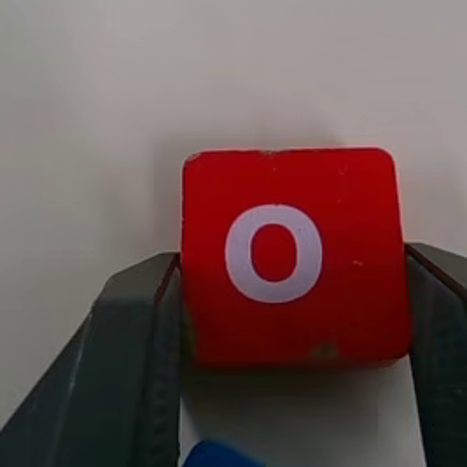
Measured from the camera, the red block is 95 millimetres away.
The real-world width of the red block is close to 30 millimetres.
